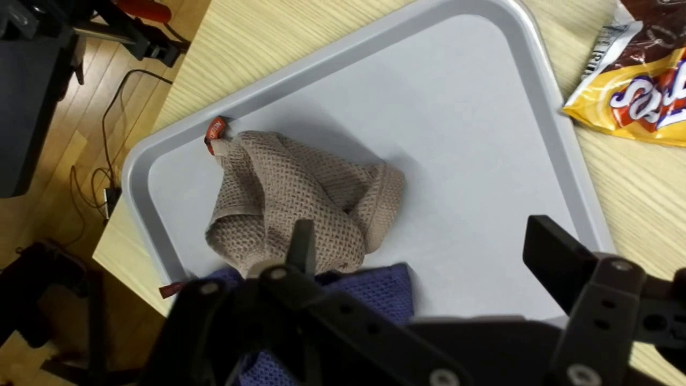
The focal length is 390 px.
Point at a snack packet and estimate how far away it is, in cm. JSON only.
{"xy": [635, 90], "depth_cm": 26.9}
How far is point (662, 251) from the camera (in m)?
0.308
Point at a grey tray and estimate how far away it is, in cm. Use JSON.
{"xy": [455, 134], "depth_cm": 32.6}
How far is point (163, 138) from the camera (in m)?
0.384
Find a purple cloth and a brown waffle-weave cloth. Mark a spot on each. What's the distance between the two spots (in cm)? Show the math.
Purple cloth: pixel (386, 292), depth ≈ 35.3 cm
Brown waffle-weave cloth: pixel (300, 187), depth ≈ 29.1 cm
Difference across the image ≈ 11.7 cm
Depth difference = 35.3 − 29.1 = 6.2 cm
Distance = √(difference across the image² + depth difference²) = √(11.7² + 6.2²) = 13.2 cm
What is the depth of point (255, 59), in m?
0.362
